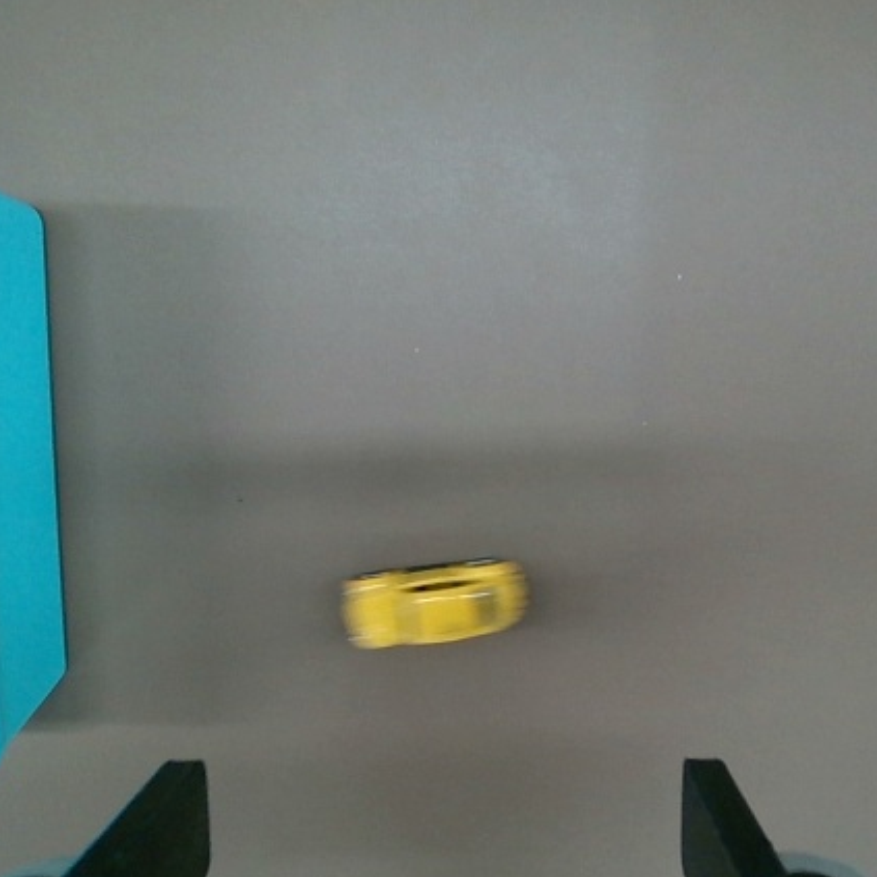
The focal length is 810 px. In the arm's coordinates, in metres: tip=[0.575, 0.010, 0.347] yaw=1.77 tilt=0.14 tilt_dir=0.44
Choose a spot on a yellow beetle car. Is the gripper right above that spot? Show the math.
Yellow beetle car: pixel (434, 604)
Spot straight below the gripper: (461, 443)
Gap right in the picture ≈ -0.018 m
Gap up in the picture ≈ -0.088 m
Picture right, in the arm's axes = (cos(yaw), sin(yaw)) = (cos(1.77), sin(1.77)) = (-0.198, 0.980)
Picture up, in the arm's axes = (-sin(yaw), cos(yaw)) = (-0.980, -0.198)
Move = gap right · picture right + gap up · picture up = -0.018 · (-0.198, 0.980) + (-0.088) · (-0.980, -0.198) = (0.090, 0.000) m
New position = tip + move = (0.575, 0.010) + (0.090, 0.000) = (0.665, 0.010) m
Length of the move = √(0.090² + 0.000²) = 0.090 m
Lined up (within 0.02 m)? 0.090 ≥ 0.02, so no
